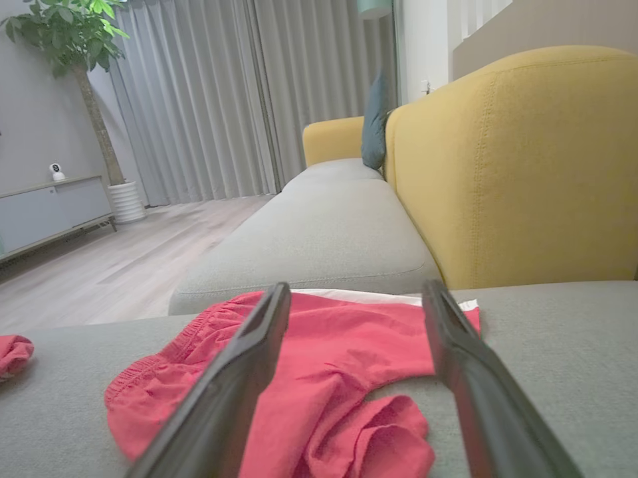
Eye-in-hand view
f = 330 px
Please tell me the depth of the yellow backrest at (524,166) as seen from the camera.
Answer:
Somewhere near 1.5 feet.
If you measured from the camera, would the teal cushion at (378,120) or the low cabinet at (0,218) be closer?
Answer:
The teal cushion sits closer.
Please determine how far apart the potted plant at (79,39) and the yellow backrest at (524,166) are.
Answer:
~12.0 feet
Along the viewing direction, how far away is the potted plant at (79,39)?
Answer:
It's about 9.5 feet away.
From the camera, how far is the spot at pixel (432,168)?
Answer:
2.3 feet.
